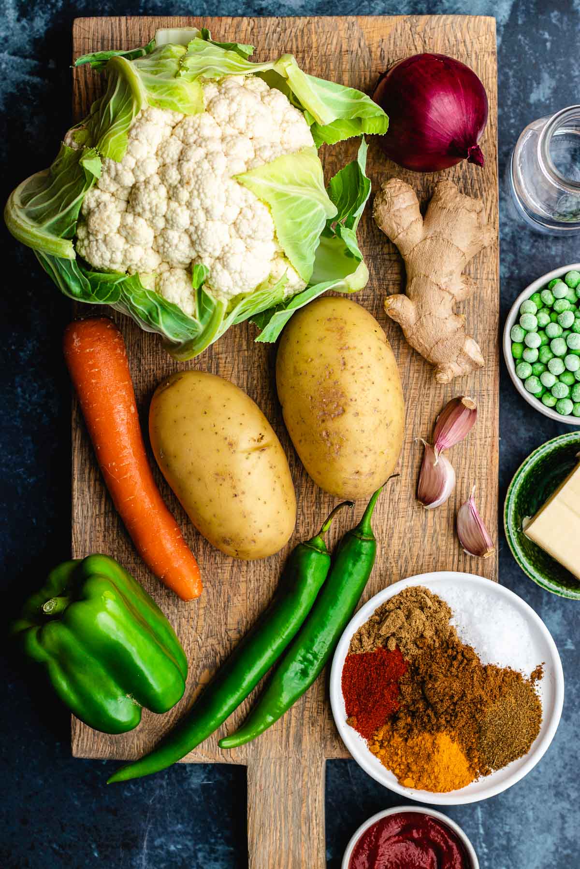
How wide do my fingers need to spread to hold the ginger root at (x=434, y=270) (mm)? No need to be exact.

~65 mm

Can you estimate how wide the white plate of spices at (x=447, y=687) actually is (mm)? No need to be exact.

~127 mm

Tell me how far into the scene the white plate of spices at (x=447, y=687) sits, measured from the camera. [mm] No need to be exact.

~522 mm

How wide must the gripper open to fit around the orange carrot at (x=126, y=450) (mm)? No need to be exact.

~26 mm

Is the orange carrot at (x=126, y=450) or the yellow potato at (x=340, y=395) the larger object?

the orange carrot

